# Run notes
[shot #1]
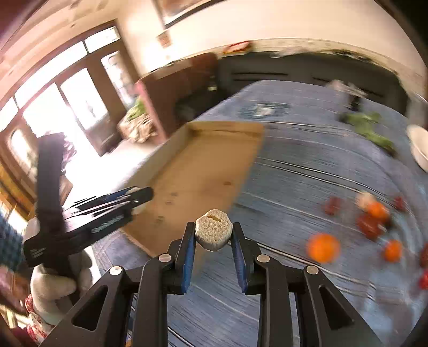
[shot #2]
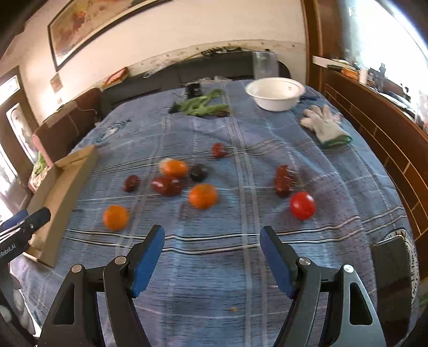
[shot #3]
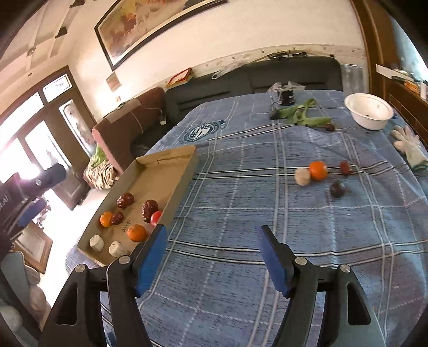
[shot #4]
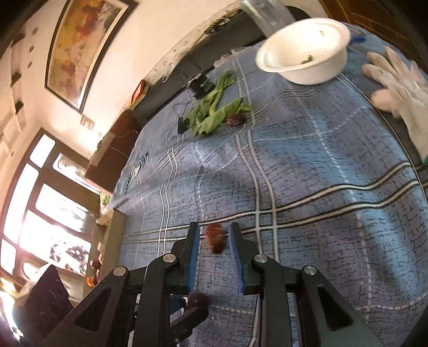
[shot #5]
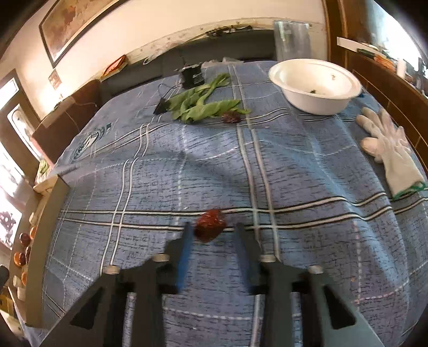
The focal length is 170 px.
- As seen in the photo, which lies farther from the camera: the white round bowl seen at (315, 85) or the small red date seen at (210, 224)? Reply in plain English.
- It's the white round bowl.
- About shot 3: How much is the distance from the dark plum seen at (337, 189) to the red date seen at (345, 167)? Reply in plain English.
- About 5.5 centimeters, straight-line.
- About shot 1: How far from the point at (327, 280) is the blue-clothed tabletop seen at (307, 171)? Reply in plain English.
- 22.7 centimeters or so.
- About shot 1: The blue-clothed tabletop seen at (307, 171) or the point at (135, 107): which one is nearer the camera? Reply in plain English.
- The blue-clothed tabletop seen at (307, 171), it seems.
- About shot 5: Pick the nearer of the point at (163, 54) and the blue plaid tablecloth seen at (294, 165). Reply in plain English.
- the blue plaid tablecloth seen at (294, 165)
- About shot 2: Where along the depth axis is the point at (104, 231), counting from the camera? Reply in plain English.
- Around 19.1 centimeters.
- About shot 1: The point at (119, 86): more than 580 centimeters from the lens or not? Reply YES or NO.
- NO
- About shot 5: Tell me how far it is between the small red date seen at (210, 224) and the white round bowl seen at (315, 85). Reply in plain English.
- approx 28.7 centimeters
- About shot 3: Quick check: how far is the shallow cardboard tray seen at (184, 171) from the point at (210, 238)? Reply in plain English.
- Roughly 13.6 centimeters in a straight line.
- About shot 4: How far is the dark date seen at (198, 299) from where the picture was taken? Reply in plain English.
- The dark date seen at (198, 299) sits about 12.3 centimeters away.
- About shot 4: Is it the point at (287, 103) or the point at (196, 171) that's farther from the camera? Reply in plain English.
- The point at (196, 171) sits farther back.
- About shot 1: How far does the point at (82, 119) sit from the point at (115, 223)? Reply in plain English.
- They're about 339.9 centimeters apart.
